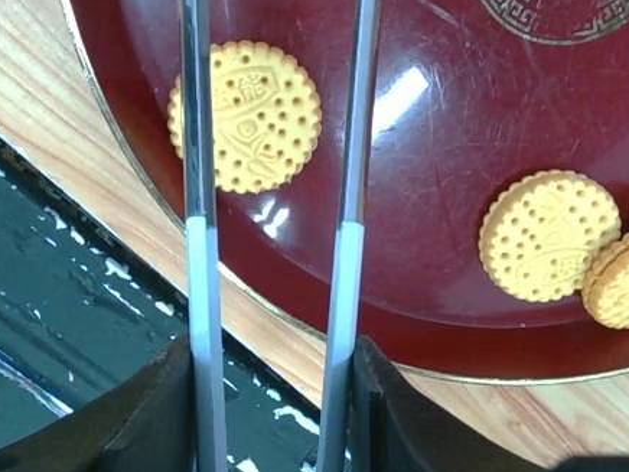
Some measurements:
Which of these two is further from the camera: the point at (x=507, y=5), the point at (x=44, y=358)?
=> The point at (x=44, y=358).
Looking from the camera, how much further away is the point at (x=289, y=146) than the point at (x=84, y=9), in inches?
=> 1.0 in.
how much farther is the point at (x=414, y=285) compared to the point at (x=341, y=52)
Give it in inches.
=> 1.3 in.
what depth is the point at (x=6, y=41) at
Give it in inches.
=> 7.7 in.
